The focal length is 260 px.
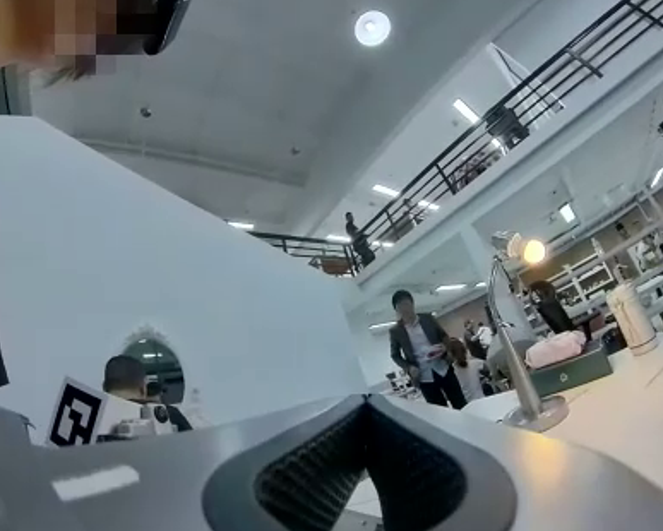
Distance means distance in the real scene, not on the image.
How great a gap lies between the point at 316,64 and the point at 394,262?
3919mm

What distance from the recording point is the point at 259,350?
2.02 metres

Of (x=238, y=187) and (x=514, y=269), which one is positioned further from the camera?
(x=238, y=187)

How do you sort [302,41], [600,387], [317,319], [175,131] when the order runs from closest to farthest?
1. [600,387]
2. [317,319]
3. [302,41]
4. [175,131]

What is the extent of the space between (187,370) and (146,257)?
2.955ft

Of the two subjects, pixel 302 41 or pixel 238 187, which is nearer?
pixel 302 41

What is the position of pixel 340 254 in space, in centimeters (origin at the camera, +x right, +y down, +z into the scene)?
(18.1, -24.7, 571.7)

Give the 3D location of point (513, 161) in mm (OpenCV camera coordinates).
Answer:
(2181, -1299, 2578)

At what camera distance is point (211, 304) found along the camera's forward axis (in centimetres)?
198.4

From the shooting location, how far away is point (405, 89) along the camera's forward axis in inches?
160.71

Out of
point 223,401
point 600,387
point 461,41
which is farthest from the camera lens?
point 461,41

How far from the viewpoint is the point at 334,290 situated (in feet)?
9.20

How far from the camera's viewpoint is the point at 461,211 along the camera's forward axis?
323.5cm

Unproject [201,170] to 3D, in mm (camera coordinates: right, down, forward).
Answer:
(-2998, -2138, 5562)

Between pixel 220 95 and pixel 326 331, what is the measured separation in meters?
4.75

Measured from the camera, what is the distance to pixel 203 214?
7.601ft

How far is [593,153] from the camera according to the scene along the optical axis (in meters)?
2.14

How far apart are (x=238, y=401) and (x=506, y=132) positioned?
4.41m

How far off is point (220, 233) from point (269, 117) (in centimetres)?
376.8

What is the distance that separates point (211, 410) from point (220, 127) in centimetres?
523.5

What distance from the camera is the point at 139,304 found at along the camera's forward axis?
1657 mm

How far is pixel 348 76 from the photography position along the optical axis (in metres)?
4.39
